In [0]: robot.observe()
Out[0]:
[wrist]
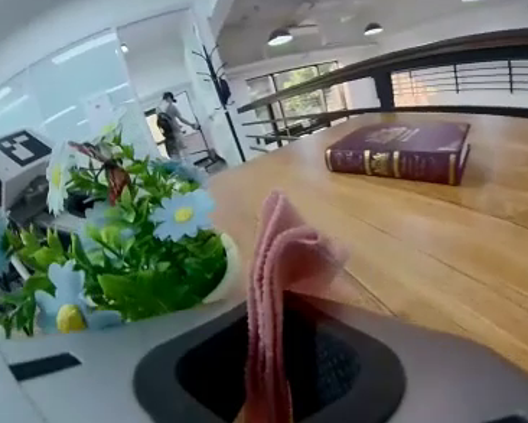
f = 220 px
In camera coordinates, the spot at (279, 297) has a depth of 9.6 centimetres.
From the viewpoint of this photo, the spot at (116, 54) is 179.7 centimetres away.
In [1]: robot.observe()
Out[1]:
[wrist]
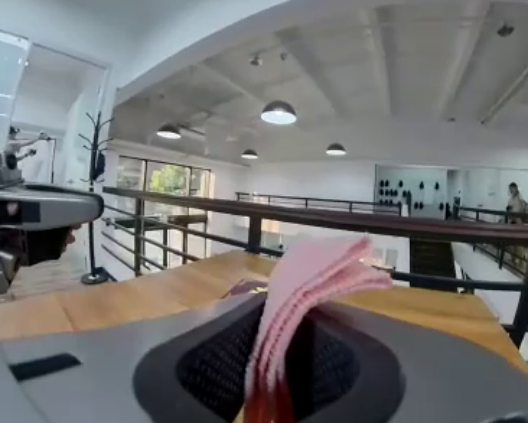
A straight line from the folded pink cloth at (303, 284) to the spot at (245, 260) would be 80.1 centimetres long.
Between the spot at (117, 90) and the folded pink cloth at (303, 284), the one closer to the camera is the folded pink cloth at (303, 284).
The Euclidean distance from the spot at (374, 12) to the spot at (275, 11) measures 220.7 centimetres.
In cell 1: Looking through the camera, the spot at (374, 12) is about 192.2 centimetres away.
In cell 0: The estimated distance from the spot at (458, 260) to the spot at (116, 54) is 299.7 centimetres.
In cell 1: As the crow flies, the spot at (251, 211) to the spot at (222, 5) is 142.3 centimetres.
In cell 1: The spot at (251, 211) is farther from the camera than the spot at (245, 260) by 22.2 centimetres.
